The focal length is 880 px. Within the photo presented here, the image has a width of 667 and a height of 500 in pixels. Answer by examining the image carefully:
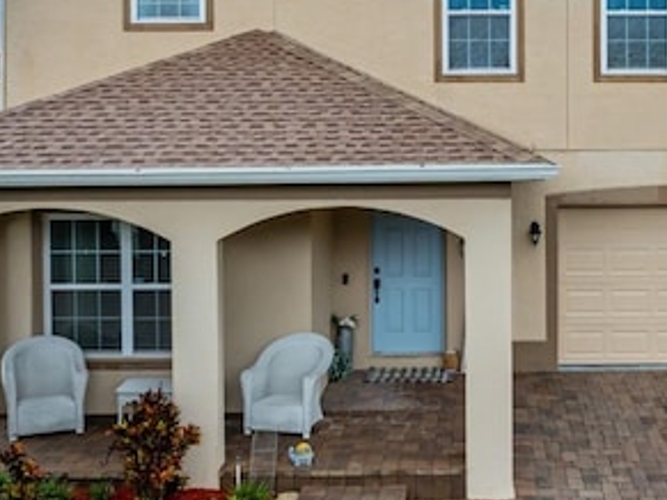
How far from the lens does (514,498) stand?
8704mm

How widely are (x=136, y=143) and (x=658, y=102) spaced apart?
7287 millimetres

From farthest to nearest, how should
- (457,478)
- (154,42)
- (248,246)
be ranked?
(154,42), (248,246), (457,478)

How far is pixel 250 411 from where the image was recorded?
1011 cm

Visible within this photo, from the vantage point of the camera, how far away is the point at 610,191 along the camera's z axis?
12.5 m

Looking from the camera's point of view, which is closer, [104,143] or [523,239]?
[104,143]

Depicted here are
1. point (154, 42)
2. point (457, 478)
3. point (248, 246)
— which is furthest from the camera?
point (154, 42)

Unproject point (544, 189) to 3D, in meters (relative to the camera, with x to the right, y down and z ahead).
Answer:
(3.09, -0.89, 12.66)

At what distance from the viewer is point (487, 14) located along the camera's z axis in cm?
1262

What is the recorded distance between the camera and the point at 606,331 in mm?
12850

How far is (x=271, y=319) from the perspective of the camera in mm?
11280

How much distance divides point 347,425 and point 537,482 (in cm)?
240

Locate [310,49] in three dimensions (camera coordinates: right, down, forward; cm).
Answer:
(-30, -290, 1288)

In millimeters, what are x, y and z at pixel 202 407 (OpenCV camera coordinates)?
(-1260, 1561, 9358)

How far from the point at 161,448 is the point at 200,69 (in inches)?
204

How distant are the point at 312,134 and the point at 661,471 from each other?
518cm

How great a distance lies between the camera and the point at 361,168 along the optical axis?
880 centimetres

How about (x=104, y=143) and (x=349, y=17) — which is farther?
(x=349, y=17)

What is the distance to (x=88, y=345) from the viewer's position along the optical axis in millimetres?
11678

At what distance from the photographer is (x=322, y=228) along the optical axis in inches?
480

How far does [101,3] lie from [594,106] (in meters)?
7.29

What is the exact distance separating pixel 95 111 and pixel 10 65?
12.4 ft

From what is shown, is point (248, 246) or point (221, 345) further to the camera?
point (248, 246)
